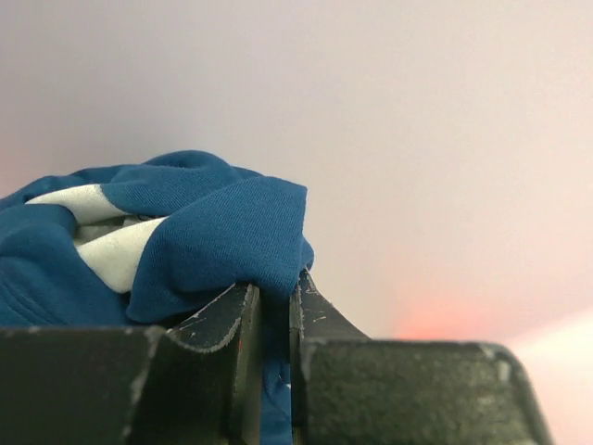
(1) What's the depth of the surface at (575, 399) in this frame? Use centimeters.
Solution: Roughly 76.2 cm.
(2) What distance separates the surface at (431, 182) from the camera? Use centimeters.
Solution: Roughly 38.0 cm.
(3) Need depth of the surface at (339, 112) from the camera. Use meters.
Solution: Roughly 0.303 m.
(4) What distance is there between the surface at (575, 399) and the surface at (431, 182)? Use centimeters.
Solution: Roughly 72.2 cm.
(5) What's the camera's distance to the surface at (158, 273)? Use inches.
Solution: Roughly 4.9 in.
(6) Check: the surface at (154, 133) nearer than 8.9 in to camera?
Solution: No.
